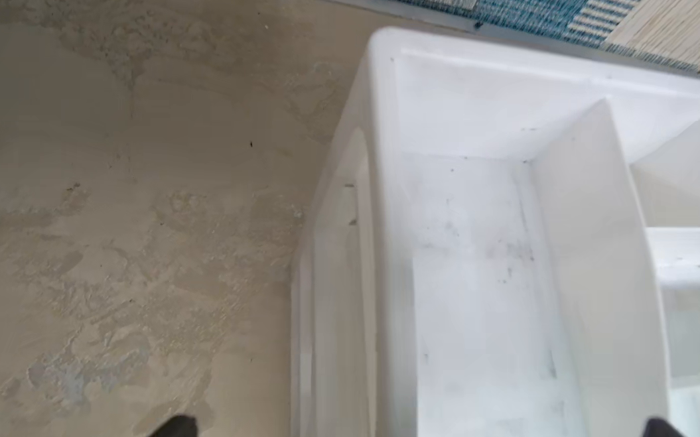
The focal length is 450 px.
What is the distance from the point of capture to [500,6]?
20.60 inches

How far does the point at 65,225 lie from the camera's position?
363 millimetres

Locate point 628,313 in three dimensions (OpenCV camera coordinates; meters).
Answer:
(0.102, 0.033, 0.152)

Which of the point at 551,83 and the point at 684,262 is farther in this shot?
the point at 684,262

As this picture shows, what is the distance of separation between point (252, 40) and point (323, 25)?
0.07 m

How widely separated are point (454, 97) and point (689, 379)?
149 millimetres

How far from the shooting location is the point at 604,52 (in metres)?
0.57

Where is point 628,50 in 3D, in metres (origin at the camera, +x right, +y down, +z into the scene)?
(0.404, -0.229, 0.577)

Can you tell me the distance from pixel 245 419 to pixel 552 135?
11.00 inches

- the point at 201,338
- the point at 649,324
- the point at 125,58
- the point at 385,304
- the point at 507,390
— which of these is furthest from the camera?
the point at 125,58

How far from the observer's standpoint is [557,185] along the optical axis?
18.6cm

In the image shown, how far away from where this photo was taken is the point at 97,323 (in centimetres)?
34.6

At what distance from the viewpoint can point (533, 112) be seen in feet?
0.57

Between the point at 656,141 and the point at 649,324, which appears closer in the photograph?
the point at 649,324

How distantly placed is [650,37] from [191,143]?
0.60m

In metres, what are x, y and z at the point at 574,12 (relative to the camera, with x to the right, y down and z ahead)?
(0.290, -0.251, 0.523)

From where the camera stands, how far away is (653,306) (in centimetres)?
14.1

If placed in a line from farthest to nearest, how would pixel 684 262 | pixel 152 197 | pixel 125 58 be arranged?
pixel 125 58
pixel 152 197
pixel 684 262

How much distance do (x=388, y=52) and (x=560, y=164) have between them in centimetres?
9.4

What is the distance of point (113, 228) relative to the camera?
14.52 inches

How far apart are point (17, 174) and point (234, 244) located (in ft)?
0.52

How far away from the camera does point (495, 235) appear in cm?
18.7

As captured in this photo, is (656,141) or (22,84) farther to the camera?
(22,84)
